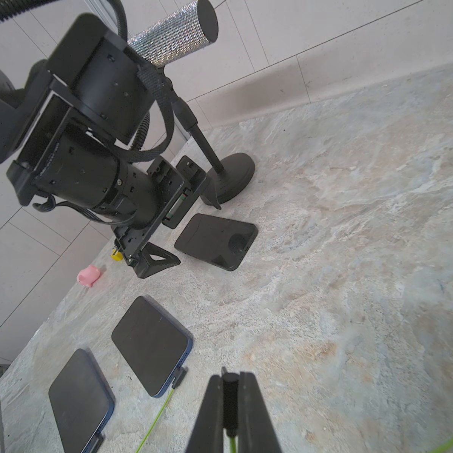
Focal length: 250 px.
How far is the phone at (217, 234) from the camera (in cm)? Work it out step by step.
Actual size ~ 7.2 cm
Opposite edges: (206, 262), (224, 218)
Apparent size = sqrt((224 - 206)**2 + (262 - 218)**2) = 48 px
Distance = focal length * actual size / apparent size = 250 * 7.2 / 48 = 37.5 cm
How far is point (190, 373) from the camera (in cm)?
28.2
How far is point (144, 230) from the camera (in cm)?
28.9
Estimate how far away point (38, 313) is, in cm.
61.3
